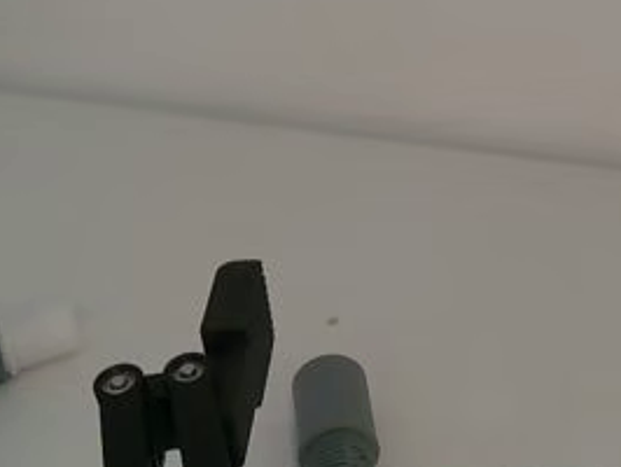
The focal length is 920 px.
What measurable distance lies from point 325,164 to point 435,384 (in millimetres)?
165

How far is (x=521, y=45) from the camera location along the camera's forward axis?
45.7 cm

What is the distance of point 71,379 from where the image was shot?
388 mm

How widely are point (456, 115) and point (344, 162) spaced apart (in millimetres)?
66

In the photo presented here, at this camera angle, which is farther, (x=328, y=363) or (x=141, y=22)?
(x=141, y=22)

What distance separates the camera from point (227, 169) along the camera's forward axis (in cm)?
49.4

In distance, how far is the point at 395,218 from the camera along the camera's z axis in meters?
0.451

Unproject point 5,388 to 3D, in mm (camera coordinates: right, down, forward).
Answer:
(-120, 61, 387)

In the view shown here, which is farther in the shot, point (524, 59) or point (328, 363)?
point (524, 59)

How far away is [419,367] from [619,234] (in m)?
0.134

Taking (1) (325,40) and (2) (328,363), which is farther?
(1) (325,40)

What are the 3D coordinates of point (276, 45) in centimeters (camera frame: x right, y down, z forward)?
(-1.8, -10.3, 50.4)

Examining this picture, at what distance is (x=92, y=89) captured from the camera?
0.559m

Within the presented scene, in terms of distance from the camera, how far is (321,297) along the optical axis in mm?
409

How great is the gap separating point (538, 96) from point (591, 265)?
10.3cm

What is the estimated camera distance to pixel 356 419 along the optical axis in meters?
0.312

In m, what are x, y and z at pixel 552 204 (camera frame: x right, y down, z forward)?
(0.122, -0.015, 0.454)

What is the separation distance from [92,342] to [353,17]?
20.9 centimetres

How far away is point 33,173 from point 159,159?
0.064m

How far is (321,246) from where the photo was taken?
1.437 feet

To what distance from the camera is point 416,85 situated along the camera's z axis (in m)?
0.490
